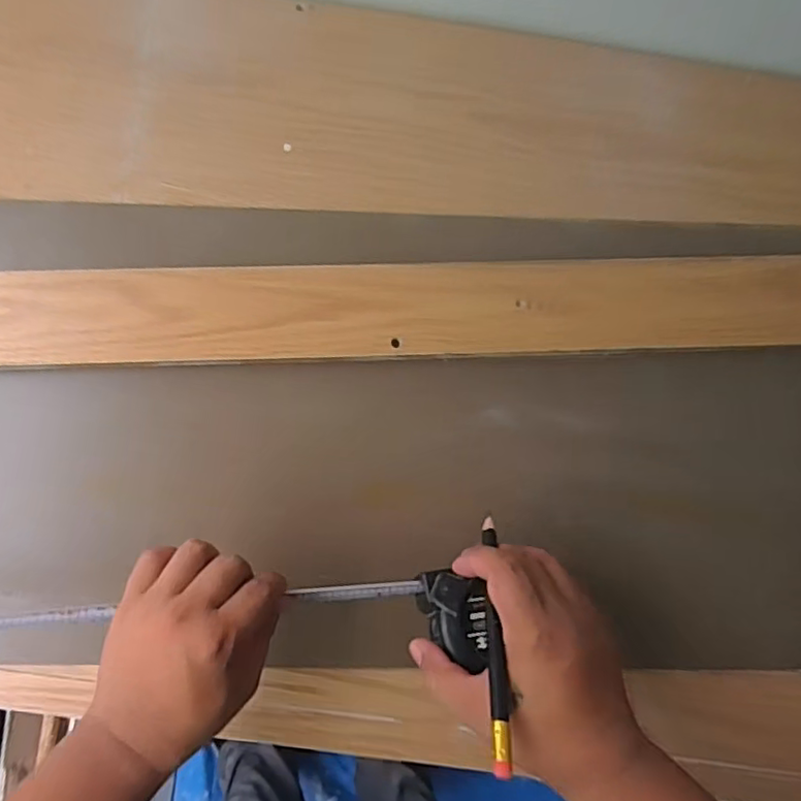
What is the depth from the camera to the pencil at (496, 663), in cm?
35.4
